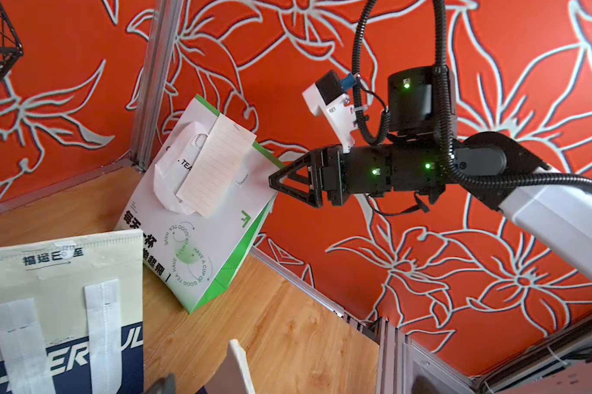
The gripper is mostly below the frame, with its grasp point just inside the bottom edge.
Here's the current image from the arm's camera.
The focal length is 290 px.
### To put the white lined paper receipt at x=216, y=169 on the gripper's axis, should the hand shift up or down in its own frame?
Down

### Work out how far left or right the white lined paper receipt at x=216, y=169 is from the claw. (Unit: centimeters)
Left: 11.6 cm

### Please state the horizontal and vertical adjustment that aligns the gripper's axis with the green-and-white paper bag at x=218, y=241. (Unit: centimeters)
Left: 11.3 cm / down: 13.3 cm

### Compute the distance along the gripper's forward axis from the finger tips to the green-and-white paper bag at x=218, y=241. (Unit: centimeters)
32.8 cm

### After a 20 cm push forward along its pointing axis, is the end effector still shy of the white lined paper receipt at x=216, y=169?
Yes

